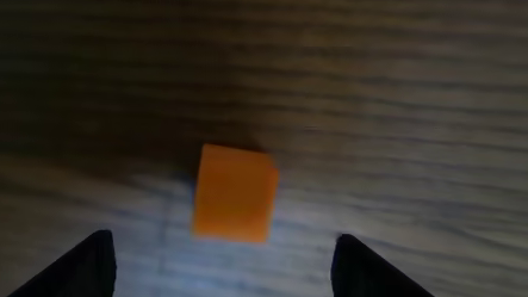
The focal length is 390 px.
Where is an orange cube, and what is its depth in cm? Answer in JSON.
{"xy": [236, 172], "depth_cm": 13.2}
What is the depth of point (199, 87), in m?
0.154
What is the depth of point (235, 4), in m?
0.151
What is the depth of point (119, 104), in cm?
15.4
